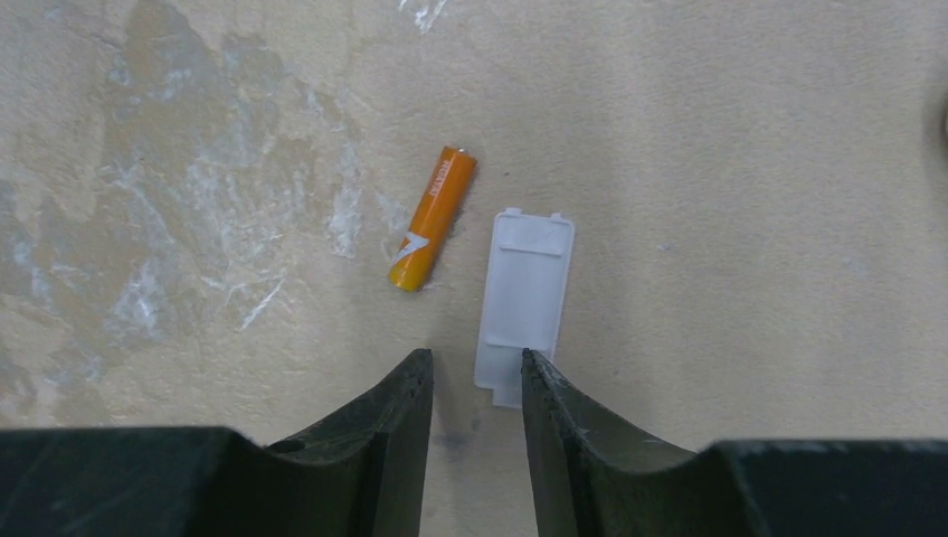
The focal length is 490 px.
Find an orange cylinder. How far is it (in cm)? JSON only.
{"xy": [433, 220], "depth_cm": 13.8}
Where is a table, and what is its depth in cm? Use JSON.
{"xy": [475, 374], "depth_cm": 15.6}
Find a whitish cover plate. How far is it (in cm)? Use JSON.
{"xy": [525, 303], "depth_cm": 15.1}
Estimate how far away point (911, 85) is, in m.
0.137
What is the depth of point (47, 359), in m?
0.157
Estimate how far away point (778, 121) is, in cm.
14.0
